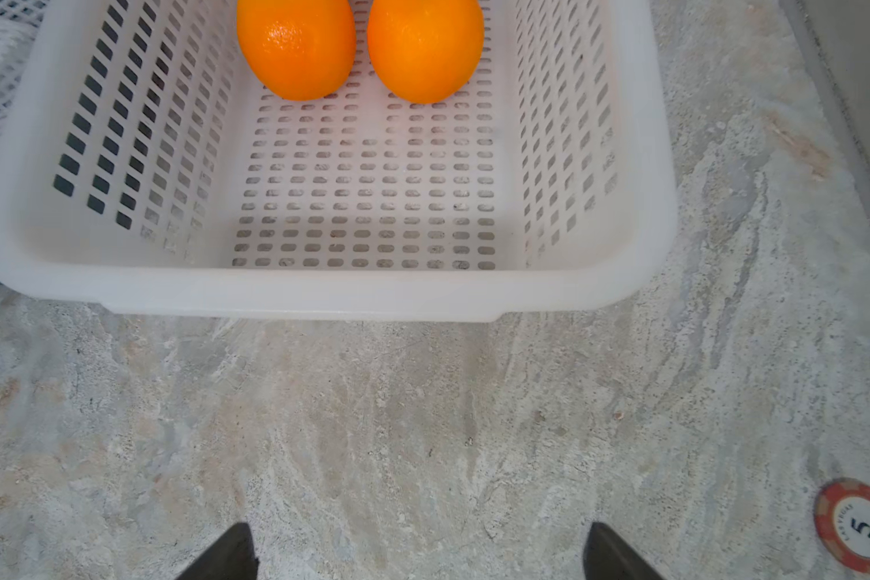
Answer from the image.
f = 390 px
Q1. If the image were spun half a turn in its own plane, would the red poker chip at pixel [859, 524] lie to the left or right of the orange at pixel [298, 40]?
A1. left

Q2. Turn this picture upside down. Is the red poker chip at pixel [859, 524] then on the right or left of the orange at pixel [298, 40]?
A2. left

Q3. Which way should the wrist camera pan, left or right, to bring the white basket at pixel [179, 193] to the middle of the image?
A3. left

